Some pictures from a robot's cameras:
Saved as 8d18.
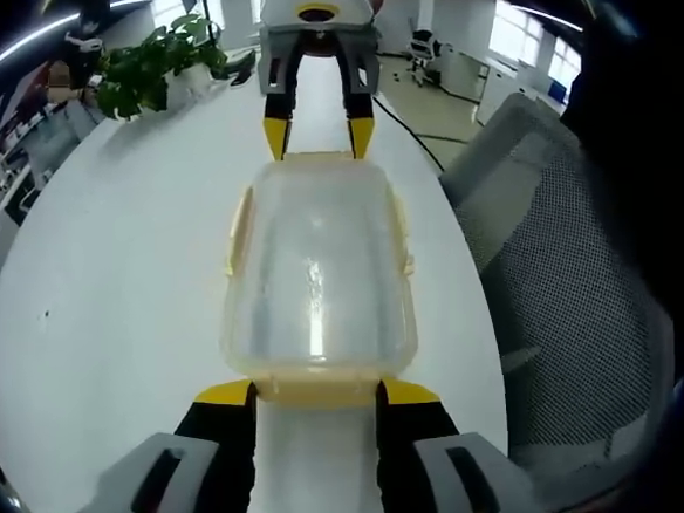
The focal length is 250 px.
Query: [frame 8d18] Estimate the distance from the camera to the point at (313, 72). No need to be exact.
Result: 60 cm
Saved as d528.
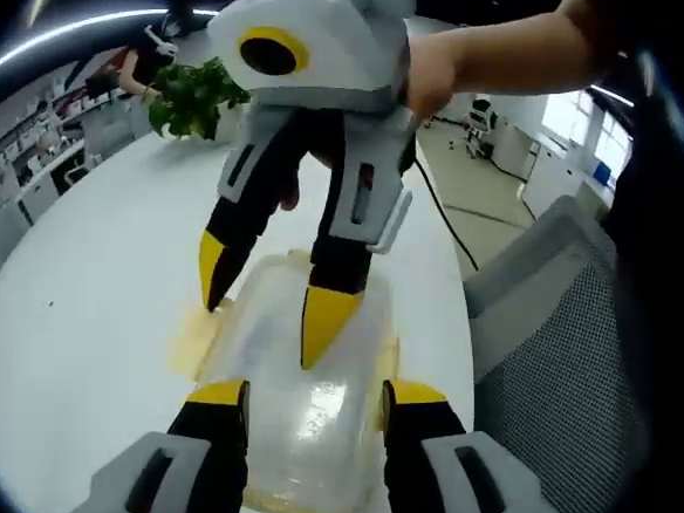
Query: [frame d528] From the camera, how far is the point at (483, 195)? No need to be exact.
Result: 225 cm
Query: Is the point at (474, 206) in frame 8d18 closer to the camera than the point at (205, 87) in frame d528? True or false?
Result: true
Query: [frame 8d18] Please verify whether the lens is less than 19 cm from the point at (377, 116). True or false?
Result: false
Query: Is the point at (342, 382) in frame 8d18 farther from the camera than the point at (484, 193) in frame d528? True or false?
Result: false
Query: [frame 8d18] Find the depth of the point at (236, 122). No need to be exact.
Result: 40 cm
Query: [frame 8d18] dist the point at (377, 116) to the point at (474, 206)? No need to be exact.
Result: 26 cm
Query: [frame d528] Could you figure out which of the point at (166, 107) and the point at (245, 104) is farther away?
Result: the point at (245, 104)
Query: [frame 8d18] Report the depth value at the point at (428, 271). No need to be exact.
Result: 23 cm
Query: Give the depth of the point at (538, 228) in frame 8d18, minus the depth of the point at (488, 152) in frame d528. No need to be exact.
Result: -279 cm
